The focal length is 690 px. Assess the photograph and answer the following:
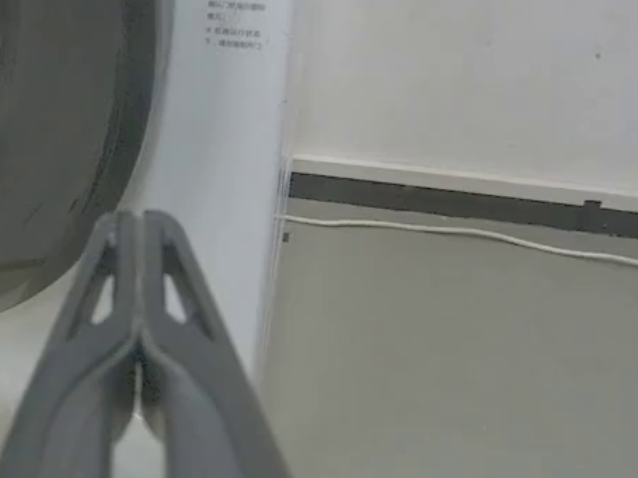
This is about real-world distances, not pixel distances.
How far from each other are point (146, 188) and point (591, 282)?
0.716 meters

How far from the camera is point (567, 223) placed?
102.3 centimetres

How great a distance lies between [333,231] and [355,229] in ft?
0.105

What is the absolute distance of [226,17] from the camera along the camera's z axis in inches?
13.28

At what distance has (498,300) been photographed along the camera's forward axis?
3.026ft

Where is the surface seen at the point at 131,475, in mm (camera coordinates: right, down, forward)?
(-162, 210, 596)

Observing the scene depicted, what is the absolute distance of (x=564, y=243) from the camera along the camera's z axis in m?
1.012

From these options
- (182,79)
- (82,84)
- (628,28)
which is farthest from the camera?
(628,28)

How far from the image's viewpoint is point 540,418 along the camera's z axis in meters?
0.784

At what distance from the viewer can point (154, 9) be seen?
0.952 ft

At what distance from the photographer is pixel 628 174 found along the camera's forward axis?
985mm

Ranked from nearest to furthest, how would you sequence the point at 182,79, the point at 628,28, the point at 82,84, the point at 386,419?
the point at 82,84, the point at 182,79, the point at 386,419, the point at 628,28

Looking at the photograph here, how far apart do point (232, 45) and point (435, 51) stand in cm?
58.8

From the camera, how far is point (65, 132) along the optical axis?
0.330m

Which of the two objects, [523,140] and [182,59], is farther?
[523,140]

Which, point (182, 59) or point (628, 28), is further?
point (628, 28)

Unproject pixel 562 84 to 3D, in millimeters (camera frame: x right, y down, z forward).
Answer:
(283, -187, 916)

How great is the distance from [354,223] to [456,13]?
11.90 inches

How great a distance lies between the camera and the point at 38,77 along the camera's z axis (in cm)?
31.8

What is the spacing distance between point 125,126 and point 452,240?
728 millimetres

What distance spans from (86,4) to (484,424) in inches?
24.32

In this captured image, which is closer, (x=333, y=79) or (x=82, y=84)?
(x=82, y=84)

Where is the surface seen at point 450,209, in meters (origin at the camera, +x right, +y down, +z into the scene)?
(0.173, -0.042, 1.023)
